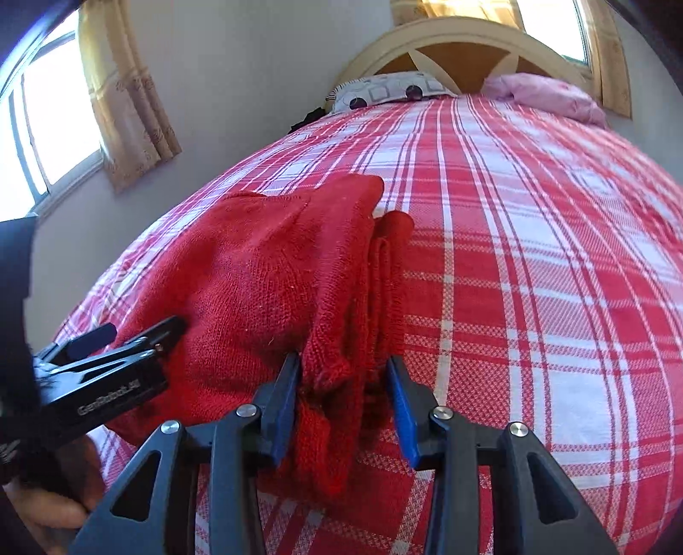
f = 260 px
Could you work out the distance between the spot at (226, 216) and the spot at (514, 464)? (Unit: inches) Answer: 10.5
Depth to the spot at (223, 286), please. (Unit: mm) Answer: 145
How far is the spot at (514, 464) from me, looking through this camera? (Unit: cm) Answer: 4.8
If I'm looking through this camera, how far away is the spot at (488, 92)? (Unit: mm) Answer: 962
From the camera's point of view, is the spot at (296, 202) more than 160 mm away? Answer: yes
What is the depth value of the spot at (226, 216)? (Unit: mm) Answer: 226
